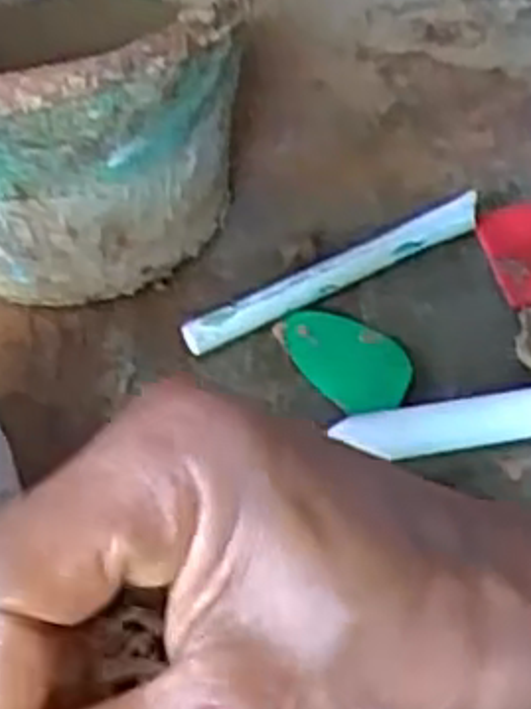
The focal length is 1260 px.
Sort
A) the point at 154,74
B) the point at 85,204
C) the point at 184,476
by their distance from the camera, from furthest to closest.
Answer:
the point at 85,204, the point at 154,74, the point at 184,476

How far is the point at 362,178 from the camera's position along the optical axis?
719 millimetres

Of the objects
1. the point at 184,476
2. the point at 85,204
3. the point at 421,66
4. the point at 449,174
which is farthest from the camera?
the point at 421,66

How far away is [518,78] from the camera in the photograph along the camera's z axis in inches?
29.70

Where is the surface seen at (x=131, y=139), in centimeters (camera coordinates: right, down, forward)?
(-6.0, -9.6, 57.1)

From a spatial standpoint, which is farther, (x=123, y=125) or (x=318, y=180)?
(x=318, y=180)

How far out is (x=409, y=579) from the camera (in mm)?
222

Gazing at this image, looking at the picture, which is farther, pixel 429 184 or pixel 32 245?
pixel 429 184

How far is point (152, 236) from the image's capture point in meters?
0.636

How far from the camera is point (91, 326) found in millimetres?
653

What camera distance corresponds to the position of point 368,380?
1.966 feet

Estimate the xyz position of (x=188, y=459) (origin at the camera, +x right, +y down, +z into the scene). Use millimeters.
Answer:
(-13, 18, 219)

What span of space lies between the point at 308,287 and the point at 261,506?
1.356 ft

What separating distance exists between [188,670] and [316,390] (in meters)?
0.386

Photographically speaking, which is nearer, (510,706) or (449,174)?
(510,706)

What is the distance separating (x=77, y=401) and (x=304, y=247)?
142 millimetres

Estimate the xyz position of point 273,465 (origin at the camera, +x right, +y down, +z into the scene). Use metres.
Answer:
(0.001, 0.020, 0.224)

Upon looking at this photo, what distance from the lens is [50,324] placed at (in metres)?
0.654

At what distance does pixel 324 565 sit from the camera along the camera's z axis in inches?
8.58

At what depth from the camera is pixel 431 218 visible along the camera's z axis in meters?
0.653

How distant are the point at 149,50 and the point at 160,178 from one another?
9.3 centimetres

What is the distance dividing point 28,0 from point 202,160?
176mm

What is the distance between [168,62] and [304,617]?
0.360 meters
